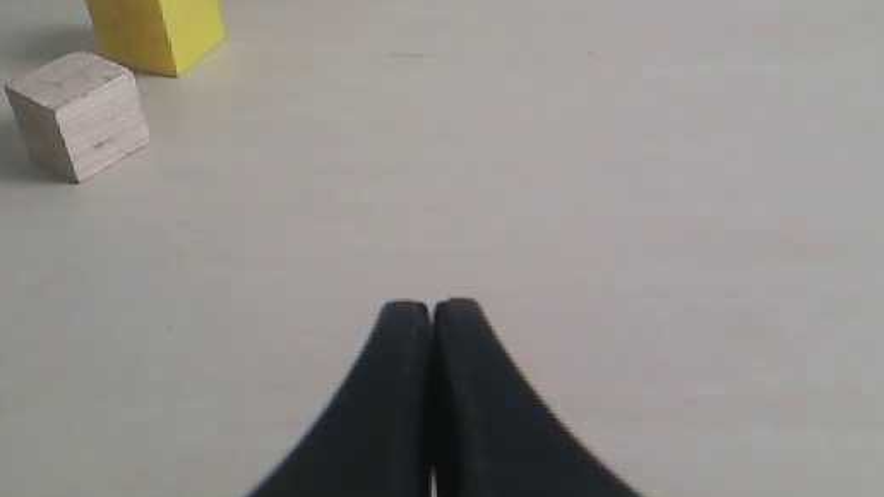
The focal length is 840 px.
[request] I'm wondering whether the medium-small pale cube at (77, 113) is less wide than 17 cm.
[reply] Yep.
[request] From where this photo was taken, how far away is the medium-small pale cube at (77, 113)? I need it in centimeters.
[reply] 45.8 cm.
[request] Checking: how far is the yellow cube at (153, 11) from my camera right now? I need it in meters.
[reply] 0.545 m.
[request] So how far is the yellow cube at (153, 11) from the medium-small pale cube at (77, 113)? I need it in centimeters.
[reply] 11.1 cm.
